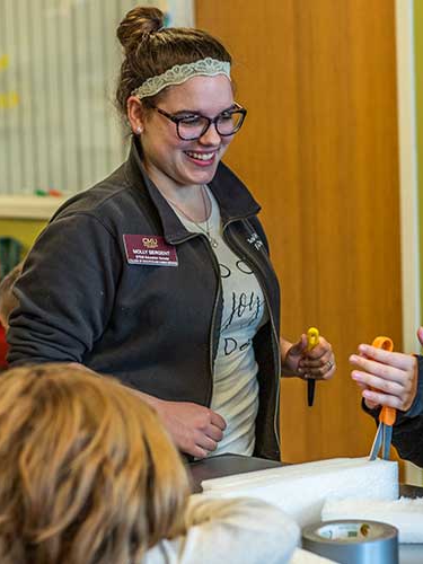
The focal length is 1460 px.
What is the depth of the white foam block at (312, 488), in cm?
167.4
